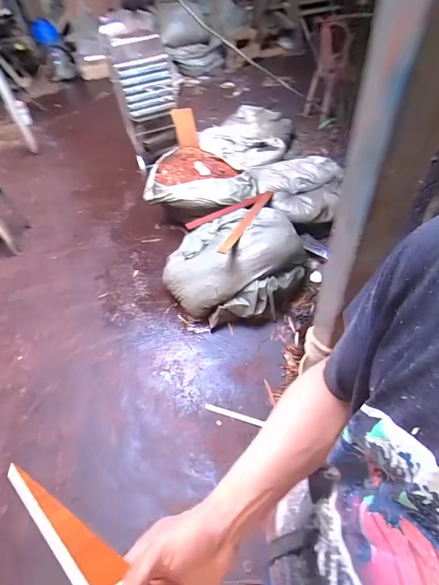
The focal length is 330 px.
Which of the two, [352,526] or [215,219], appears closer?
[352,526]

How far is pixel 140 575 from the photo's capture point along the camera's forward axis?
11.75 inches

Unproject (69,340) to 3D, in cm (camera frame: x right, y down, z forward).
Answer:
(-78.1, 24.9, 172.4)

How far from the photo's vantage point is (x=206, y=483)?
124.6 cm

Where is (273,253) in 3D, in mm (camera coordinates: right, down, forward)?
(258, -191, 1592)

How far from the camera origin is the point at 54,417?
4.713 ft

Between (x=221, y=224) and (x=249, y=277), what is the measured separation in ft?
1.204

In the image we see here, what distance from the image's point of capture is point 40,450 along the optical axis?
1313 mm

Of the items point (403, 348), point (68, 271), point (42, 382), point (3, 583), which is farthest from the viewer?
point (68, 271)

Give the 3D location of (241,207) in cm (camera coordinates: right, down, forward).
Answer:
(12.1, -47.0, 182.3)

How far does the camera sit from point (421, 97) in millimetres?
286

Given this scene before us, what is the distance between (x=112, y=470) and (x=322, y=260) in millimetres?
1488

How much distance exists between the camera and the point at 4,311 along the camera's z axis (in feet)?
5.868

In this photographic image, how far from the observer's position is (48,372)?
1595mm

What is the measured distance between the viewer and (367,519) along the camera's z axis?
1.053 ft

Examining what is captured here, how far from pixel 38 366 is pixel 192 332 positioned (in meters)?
0.765

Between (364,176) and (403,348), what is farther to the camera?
(364,176)

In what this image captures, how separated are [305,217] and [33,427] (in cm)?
179.2

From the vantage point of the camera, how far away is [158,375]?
1.536 metres

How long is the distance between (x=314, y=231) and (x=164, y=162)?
1.020 meters

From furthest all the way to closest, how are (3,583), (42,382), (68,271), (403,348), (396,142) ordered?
(68,271)
(42,382)
(3,583)
(396,142)
(403,348)

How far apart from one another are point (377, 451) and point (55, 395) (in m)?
1.562

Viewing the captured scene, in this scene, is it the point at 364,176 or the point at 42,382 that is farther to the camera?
the point at 42,382
